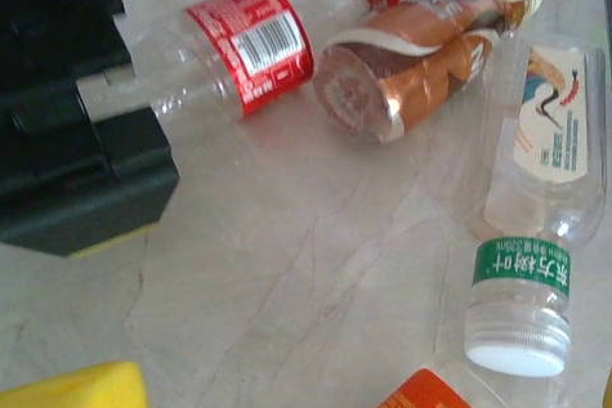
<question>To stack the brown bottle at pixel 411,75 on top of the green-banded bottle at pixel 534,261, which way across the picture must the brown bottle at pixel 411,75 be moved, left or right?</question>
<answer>Right.</answer>
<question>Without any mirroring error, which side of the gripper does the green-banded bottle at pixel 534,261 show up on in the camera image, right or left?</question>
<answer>Right.</answer>
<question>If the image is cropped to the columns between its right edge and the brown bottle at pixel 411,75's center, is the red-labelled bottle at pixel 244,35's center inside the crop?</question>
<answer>No.</answer>
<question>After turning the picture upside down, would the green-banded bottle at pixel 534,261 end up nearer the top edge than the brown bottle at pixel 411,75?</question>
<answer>Yes.</answer>
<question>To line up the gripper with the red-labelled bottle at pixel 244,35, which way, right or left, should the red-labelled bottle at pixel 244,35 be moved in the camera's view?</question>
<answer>Right.</answer>
